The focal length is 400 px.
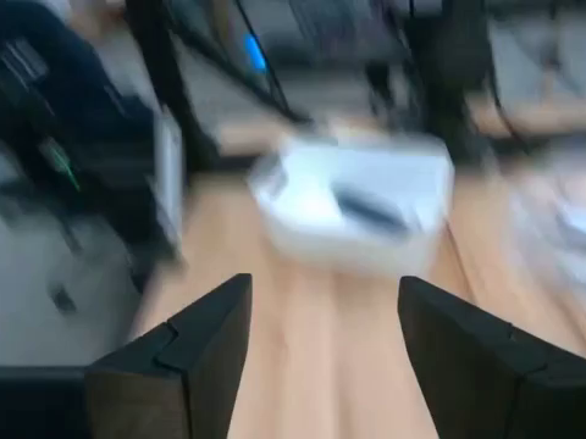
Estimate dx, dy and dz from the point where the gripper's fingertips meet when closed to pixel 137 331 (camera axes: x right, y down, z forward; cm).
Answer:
(-16.4, 9.0, 28.0)

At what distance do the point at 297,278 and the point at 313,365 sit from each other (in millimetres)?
102

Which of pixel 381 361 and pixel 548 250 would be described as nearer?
pixel 381 361

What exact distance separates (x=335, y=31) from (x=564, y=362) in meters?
0.844

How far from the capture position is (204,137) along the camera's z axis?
1.899 ft

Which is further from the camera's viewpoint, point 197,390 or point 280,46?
point 280,46

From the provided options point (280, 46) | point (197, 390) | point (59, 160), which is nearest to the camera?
point (197, 390)

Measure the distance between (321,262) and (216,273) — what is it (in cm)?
11.6

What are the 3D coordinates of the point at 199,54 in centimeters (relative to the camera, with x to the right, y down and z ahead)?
(-11.3, -20.0, 48.1)

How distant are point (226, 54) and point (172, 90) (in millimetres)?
81

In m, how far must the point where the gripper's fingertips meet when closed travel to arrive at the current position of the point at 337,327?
0.273

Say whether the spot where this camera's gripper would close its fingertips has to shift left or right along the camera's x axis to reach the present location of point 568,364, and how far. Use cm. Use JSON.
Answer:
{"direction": "right", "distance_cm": 3.1}

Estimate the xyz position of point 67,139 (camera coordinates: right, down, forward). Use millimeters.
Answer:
(-372, -132, 654)

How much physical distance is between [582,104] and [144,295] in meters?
0.696

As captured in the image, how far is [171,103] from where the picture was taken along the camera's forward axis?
1.658 ft

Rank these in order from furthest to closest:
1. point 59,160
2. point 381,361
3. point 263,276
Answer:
point 59,160
point 263,276
point 381,361

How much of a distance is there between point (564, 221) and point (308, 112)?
355mm

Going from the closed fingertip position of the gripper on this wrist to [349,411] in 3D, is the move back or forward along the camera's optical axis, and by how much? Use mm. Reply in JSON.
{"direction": "forward", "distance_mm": 199}

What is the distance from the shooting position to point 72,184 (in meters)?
0.611

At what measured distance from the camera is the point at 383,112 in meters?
0.651

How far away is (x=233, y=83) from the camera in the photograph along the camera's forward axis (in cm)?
51.8

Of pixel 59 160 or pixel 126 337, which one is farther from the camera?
pixel 59 160

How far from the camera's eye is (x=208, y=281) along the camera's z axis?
43.1 centimetres

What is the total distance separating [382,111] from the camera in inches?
25.70

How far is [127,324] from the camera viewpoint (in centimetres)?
39.6

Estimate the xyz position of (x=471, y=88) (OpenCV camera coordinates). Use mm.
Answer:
(221, -162, 488)

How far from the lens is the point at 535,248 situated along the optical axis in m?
0.414
